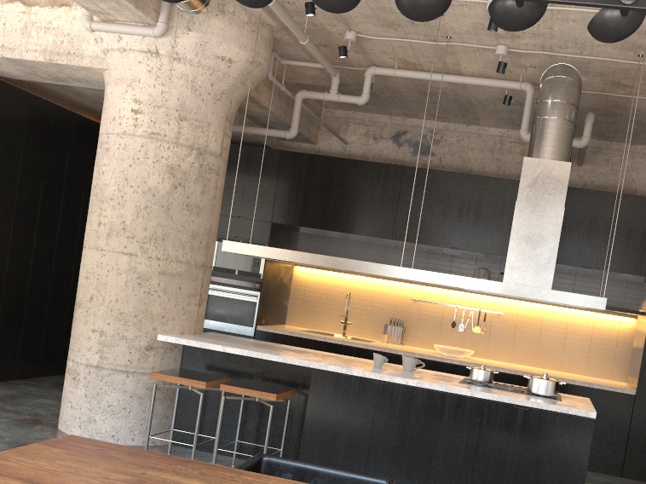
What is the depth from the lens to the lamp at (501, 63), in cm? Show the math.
Edge pixels: (502, 44), (499, 74)
Actual size across the view: about 25.0 cm
Size in pixels = sqrt((502 - 499)^2 + (74 - 44)^2) = 30 px
Focal length: about 760 px
Distance from the camera = focal length * actual size / size in pixels = 760 * 25.0 / 30 = 633.3 cm
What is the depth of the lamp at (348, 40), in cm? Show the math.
Edge pixels: (353, 30), (340, 59)
Actual size across the view: about 27.4 cm
Size in pixels = sqrt((353 - 340)^2 + (59 - 30)^2) = 32 px
Distance from the camera = focal length * actual size / size in pixels = 760 * 27.4 / 32 = 650.8 cm
